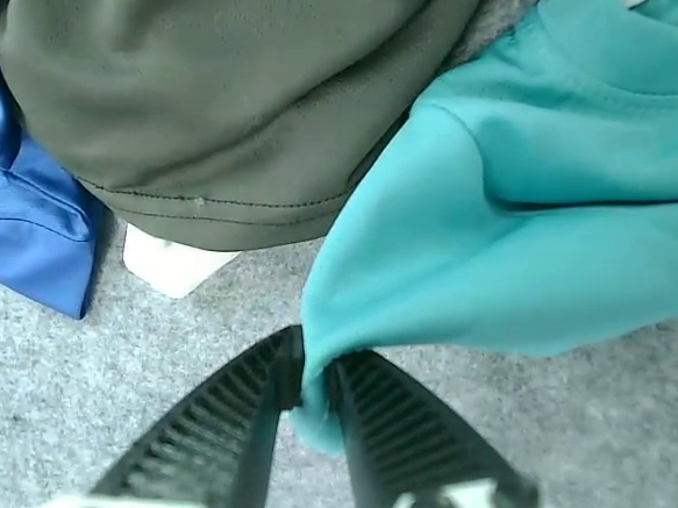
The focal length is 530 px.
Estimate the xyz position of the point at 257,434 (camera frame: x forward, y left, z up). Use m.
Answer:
(0.096, 0.015, -0.033)

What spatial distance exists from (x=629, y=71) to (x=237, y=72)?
0.102 meters

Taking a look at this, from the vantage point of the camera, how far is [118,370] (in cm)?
22.4

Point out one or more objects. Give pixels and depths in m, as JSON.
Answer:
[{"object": "blue shirt", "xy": [28, 228], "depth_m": 0.204}]

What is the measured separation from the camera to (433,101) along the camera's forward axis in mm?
144

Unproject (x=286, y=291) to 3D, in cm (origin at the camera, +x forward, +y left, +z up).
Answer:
(19.6, 2.0, -1.4)

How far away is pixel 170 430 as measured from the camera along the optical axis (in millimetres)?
94

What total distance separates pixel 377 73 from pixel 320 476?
148mm

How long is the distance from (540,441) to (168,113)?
15.9 centimetres

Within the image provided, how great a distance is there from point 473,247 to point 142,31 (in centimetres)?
10.7

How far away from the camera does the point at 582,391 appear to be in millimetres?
174

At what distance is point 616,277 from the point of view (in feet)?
0.411

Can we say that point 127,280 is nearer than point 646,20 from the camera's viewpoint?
No

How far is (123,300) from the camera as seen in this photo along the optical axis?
0.715 feet

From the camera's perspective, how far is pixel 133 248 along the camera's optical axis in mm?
191

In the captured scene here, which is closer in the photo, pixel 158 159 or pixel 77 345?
pixel 158 159

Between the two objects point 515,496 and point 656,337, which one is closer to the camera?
point 515,496

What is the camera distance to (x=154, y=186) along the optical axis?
175 millimetres
